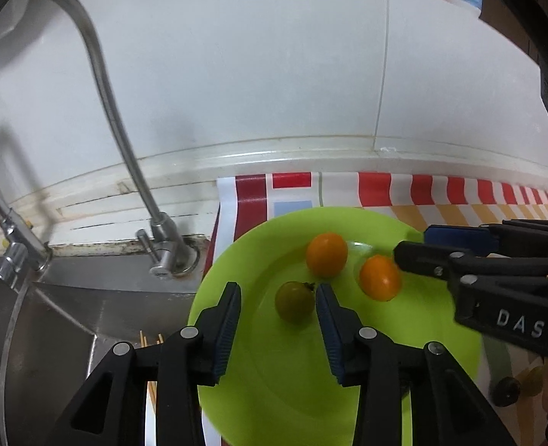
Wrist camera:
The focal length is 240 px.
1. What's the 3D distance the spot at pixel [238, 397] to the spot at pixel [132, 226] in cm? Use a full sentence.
The spot at pixel [238, 397] and the spot at pixel [132, 226] sit about 22.8 centimeters from each other.
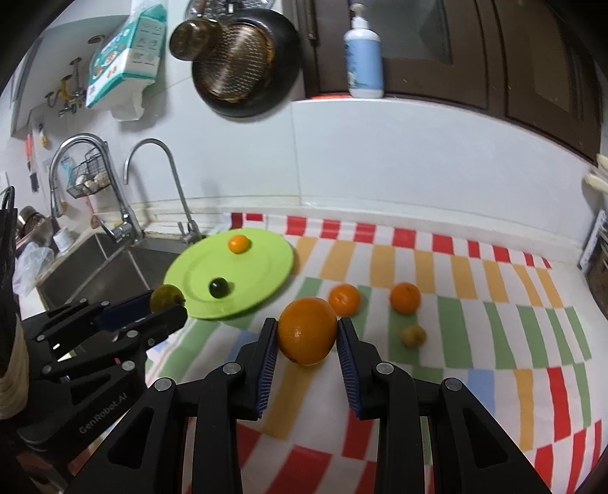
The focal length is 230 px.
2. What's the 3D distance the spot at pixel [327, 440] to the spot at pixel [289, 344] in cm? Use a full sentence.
The spot at pixel [327, 440] and the spot at pixel [289, 344] sit about 14.0 centimeters from each other.
